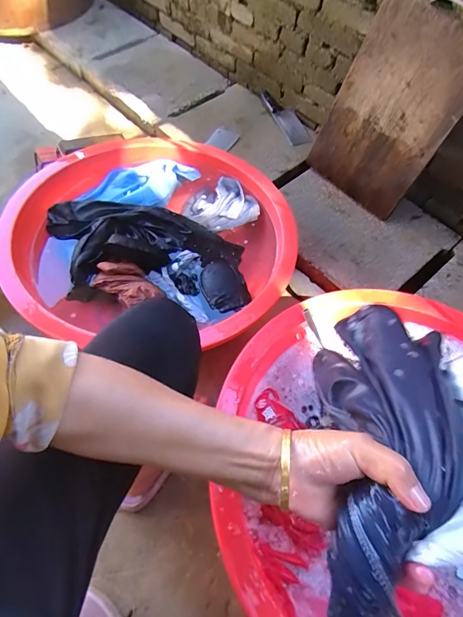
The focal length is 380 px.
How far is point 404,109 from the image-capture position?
38.37 inches

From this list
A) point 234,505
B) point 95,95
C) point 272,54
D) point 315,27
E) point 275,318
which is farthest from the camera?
point 95,95

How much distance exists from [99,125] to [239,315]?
103.4 cm

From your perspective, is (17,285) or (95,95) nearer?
(17,285)

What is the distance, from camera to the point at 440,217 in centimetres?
118.2

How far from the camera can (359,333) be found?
1.454 ft

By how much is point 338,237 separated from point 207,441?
913mm

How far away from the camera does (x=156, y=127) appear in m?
1.340

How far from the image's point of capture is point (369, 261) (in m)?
1.036

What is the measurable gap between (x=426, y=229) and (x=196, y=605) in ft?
3.512

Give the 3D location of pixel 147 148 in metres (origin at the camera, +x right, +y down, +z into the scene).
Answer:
(-0.247, -0.475, 1.113)

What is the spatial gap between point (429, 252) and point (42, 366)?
1066 millimetres

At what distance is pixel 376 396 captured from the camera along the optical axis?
33.5 cm

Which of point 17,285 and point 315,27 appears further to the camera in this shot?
point 315,27

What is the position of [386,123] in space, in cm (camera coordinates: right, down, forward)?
(41.7, -49.8, 101.1)

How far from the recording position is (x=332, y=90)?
1208 millimetres

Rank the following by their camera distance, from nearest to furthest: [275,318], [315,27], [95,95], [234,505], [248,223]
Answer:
[234,505] → [275,318] → [248,223] → [315,27] → [95,95]

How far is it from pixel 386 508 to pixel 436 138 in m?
0.979

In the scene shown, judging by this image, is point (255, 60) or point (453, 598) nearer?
point (453, 598)

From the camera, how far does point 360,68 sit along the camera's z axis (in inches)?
39.51

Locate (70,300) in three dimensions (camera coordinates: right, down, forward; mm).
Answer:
(-385, -19, 900)

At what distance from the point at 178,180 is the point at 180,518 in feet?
2.843

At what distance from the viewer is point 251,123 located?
127.5 centimetres
